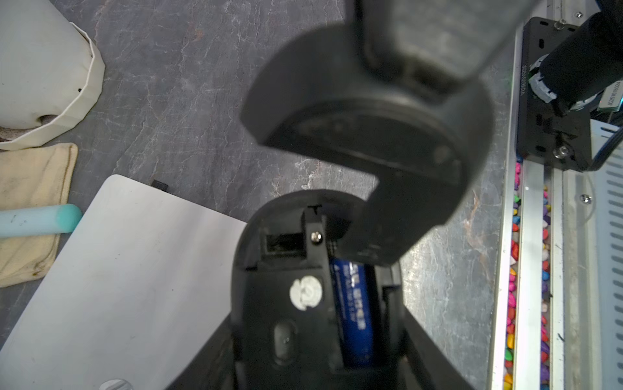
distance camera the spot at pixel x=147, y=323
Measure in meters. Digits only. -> 0.184
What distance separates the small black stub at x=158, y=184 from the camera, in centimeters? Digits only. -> 22.8
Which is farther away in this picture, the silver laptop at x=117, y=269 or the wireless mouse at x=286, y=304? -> silver laptop
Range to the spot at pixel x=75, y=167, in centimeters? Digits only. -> 23.7
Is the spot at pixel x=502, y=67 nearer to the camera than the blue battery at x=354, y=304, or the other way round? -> blue battery at x=354, y=304
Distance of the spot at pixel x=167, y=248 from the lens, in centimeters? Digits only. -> 20.2
